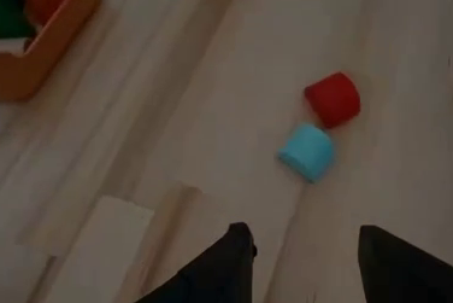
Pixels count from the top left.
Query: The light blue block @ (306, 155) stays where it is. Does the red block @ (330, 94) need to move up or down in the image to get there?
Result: down
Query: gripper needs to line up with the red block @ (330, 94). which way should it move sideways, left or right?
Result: right
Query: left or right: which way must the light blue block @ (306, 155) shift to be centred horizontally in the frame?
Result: left
